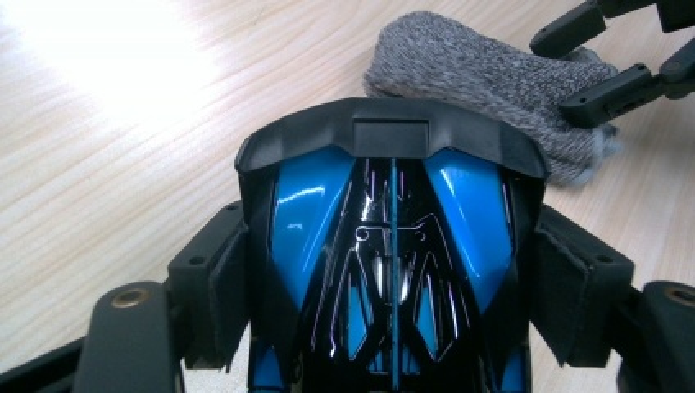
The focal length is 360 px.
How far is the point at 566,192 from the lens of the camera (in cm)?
20.3

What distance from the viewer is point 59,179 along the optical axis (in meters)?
0.179

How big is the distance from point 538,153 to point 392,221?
34 mm

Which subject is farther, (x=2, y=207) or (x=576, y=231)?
(x=2, y=207)

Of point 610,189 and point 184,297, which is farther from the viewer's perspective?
point 610,189

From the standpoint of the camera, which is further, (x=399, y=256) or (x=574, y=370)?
(x=574, y=370)

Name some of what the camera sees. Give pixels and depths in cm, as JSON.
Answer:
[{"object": "blue-black gadget", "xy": [392, 246], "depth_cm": 7.5}]

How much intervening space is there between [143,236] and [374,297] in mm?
136

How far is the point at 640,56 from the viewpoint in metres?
0.290

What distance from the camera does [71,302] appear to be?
148 mm

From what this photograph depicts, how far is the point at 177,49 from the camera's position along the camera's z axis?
242 mm

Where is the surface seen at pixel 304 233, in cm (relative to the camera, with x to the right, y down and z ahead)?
(-0.9, 0.8, 7.6)

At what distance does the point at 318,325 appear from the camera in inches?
2.99

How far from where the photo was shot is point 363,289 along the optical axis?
0.075 meters

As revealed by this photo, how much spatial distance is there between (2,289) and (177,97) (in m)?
0.128

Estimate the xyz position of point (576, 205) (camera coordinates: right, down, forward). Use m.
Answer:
(0.128, 0.005, 0.199)

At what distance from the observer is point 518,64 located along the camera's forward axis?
21.3 centimetres

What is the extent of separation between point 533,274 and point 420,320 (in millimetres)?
28
